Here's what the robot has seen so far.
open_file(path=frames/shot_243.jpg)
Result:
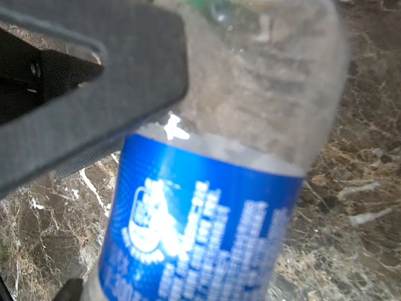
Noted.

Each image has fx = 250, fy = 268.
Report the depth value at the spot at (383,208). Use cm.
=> 18 centimeters
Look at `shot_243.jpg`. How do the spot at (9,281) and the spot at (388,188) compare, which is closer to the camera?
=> the spot at (388,188)
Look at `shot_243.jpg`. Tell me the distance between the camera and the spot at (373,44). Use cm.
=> 19 centimeters
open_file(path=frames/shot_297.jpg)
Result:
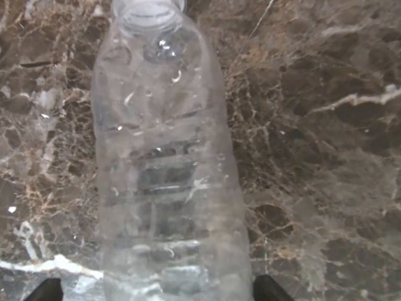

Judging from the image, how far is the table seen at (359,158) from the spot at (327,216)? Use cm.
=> 3 centimeters
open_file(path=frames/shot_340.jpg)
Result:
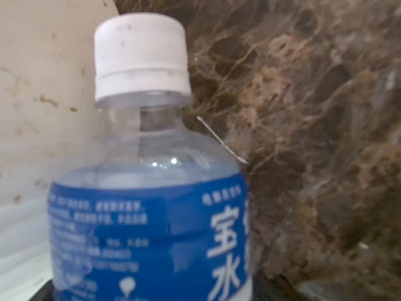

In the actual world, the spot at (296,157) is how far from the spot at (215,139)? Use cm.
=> 3 centimeters
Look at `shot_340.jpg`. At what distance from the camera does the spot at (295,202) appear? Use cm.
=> 9 centimeters
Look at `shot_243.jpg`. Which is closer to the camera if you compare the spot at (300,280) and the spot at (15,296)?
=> the spot at (300,280)
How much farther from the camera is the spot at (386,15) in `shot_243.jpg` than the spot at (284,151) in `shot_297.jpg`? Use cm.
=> 6 centimeters
